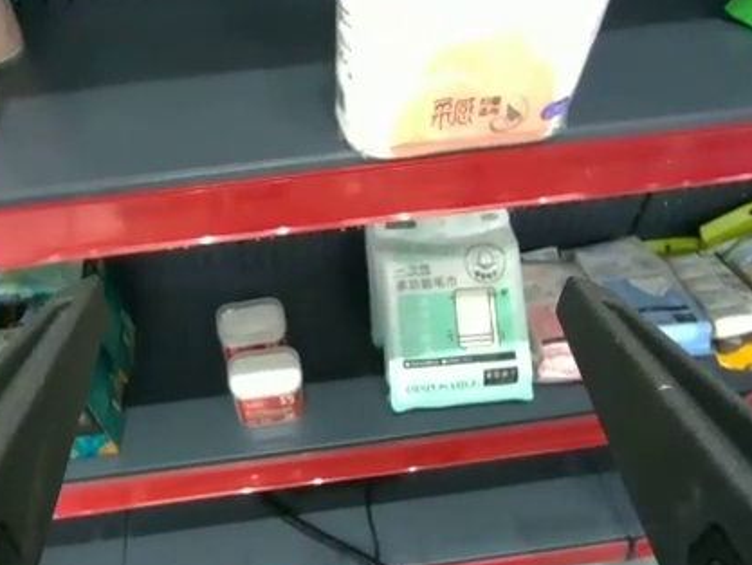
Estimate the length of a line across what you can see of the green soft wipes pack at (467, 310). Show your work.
Actual size ≈ 17.6 cm
Edges: (378, 320), (523, 304)
Apparent size = √((523 − 378)² + (320 − 304)²) = 146 px
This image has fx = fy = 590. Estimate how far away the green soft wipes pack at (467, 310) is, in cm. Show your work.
Distance from the camera = focal length × actual size ÷ apparent size = 590 × 17.6 ÷ 146 = 71.1 cm
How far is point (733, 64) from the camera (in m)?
0.42
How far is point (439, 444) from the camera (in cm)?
68.3
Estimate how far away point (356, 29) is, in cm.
33.9
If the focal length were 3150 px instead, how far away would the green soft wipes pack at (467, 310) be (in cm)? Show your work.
Distance from the camera = focal length × actual size ÷ apparent size = 3150 × 17.6 ÷ 146 = 379.7 cm
